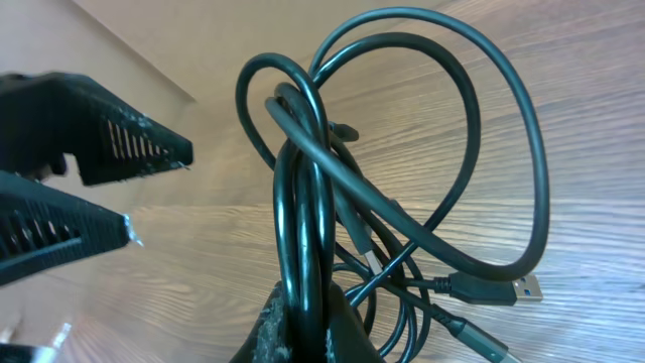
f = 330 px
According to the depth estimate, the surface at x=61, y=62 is 33 in from the camera.
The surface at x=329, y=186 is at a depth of 3 in.
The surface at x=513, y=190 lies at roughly 14 in from the camera.
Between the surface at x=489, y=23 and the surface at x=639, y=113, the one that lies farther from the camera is the surface at x=489, y=23.
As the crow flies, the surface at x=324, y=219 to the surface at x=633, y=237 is 13 in.
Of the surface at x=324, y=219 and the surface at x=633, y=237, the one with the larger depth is the surface at x=633, y=237.
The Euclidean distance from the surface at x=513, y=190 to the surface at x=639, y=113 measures 5 in.
